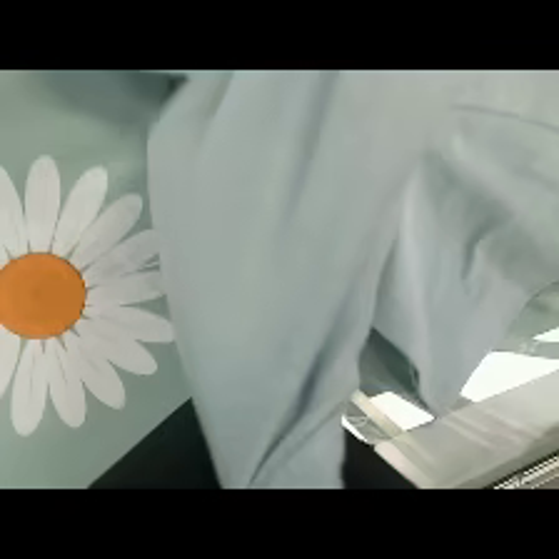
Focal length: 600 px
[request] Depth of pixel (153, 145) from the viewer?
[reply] 10.8 in
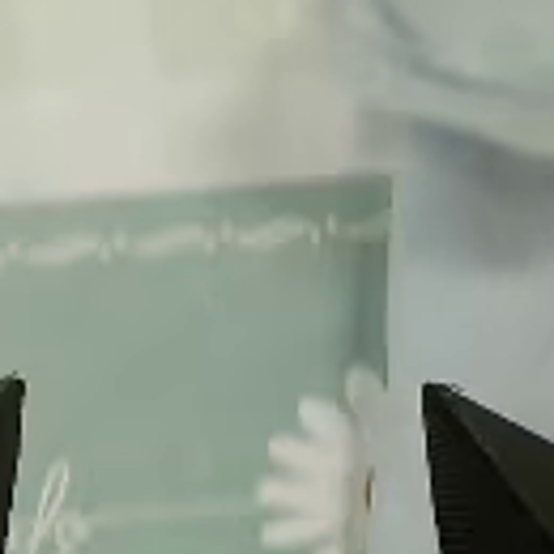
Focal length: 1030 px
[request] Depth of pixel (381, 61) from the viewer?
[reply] 12.7 in
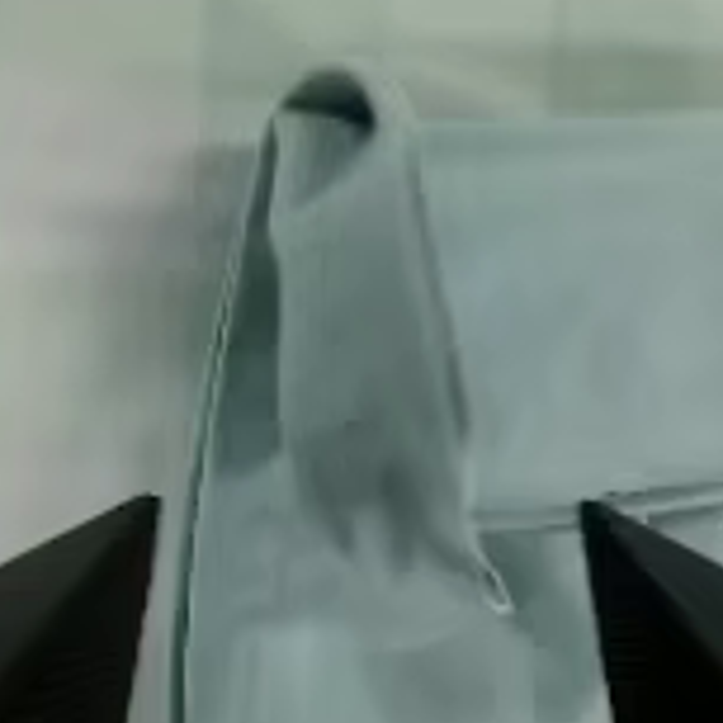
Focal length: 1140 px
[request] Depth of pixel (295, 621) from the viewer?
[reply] 9.3 in
